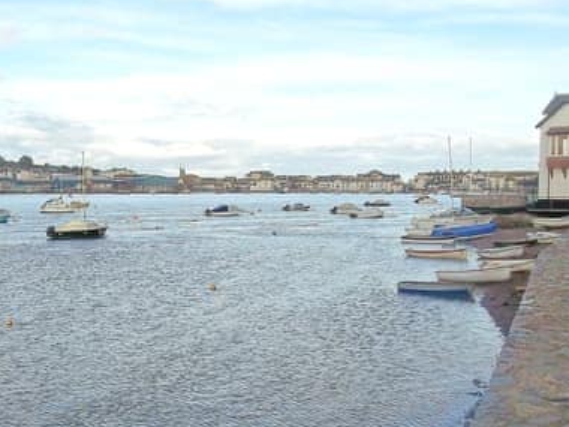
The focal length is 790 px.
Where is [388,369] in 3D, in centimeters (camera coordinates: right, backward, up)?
(209, -1605, -314)

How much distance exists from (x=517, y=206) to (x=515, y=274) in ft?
169

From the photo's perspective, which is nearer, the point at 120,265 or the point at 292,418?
the point at 292,418

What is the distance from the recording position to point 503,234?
60915 millimetres

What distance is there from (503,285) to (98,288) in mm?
15821

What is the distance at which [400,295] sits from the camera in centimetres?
2838

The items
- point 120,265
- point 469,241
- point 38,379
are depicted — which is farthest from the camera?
point 469,241

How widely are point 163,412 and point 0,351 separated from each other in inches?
287

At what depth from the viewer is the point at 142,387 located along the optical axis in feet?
47.8

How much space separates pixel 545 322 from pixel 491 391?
3.31 meters

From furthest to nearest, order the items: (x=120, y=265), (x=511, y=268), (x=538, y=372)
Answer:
(x=120, y=265), (x=511, y=268), (x=538, y=372)

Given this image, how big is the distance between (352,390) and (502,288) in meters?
17.0

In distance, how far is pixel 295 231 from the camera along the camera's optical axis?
261 ft

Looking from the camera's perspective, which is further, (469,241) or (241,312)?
(469,241)

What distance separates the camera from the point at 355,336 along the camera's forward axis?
2020 centimetres

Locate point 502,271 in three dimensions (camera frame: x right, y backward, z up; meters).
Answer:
(8.39, -31.48, -2.29)

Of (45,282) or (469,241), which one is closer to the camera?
(45,282)

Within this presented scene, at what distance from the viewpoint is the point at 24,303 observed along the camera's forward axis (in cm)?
2699

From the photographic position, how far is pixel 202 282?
33.4 m

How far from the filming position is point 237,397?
13.9 m

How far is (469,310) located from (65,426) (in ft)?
51.8

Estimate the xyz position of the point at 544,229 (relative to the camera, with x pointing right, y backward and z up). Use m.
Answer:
(16.99, -53.87, -1.15)

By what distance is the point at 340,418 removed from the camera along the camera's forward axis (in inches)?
488
